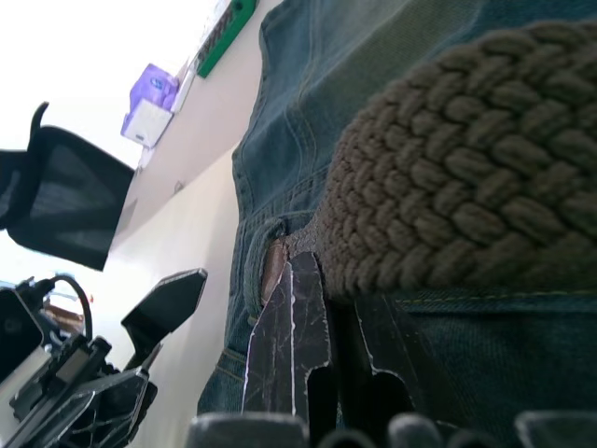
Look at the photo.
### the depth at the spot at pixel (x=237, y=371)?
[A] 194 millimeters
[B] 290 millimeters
A

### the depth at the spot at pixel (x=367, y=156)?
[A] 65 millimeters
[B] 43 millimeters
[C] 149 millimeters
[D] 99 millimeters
A

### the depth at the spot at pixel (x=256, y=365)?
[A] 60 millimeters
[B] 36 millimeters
A

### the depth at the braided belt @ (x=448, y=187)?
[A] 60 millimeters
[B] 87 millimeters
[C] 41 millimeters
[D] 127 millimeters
A

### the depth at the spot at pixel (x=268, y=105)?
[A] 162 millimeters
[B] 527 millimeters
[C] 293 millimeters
C

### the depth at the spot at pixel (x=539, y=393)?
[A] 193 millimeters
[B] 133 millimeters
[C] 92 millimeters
C

